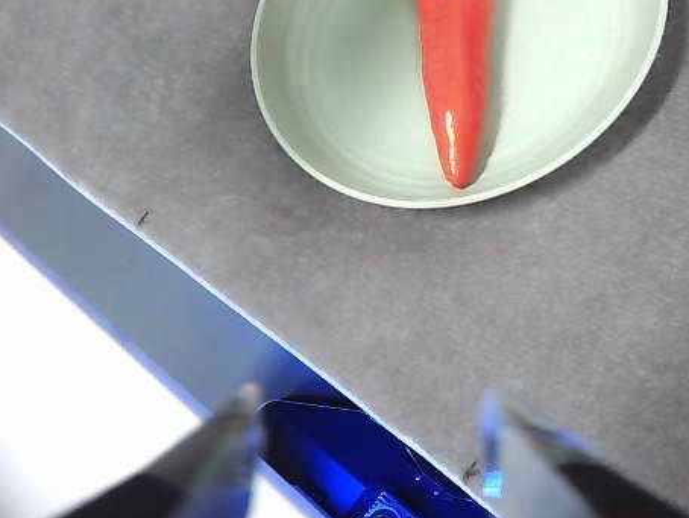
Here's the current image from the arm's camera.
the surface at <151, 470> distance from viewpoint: 97 mm
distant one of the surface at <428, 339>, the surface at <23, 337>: The surface at <23, 337>
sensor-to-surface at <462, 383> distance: 294 mm
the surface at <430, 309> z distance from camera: 309 mm
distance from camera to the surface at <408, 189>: 316 mm
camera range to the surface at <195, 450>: 104 mm
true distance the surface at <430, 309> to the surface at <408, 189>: 56 mm
